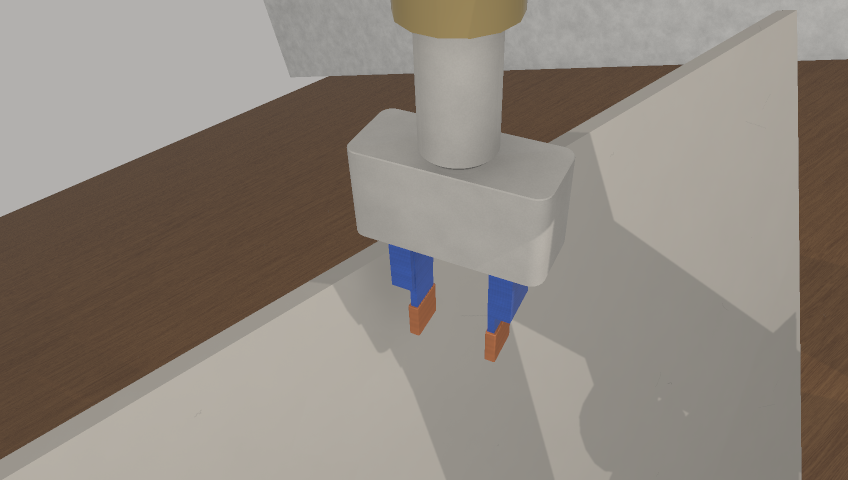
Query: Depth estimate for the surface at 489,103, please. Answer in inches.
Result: around 13.1 inches
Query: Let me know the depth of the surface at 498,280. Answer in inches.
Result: around 15.6 inches
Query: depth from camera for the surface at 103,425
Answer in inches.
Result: around 15.2 inches
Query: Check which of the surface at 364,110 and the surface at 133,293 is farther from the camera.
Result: the surface at 364,110
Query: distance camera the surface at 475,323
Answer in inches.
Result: around 21.2 inches
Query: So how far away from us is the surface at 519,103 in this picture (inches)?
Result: around 128.5 inches
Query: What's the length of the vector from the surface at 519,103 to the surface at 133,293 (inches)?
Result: around 73.5 inches
